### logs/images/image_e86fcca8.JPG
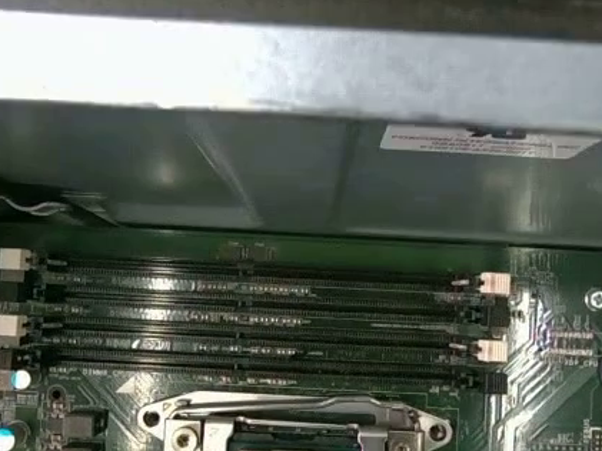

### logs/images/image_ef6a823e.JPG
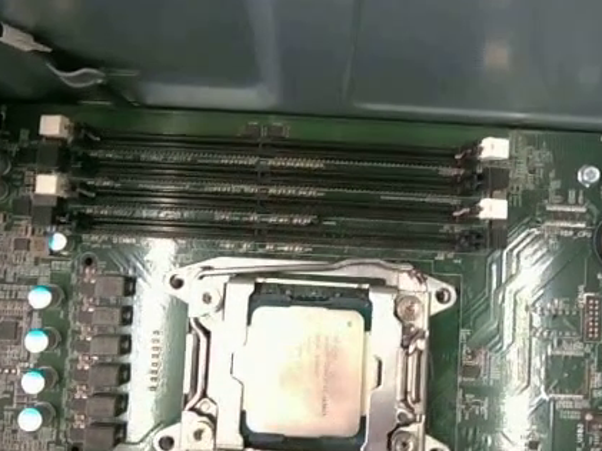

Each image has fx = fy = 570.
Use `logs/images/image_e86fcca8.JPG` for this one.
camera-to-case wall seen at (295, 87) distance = 0.042 meters
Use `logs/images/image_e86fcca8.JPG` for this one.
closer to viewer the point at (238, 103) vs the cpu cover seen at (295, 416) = the point at (238, 103)
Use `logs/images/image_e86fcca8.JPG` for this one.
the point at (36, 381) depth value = 0.184 meters
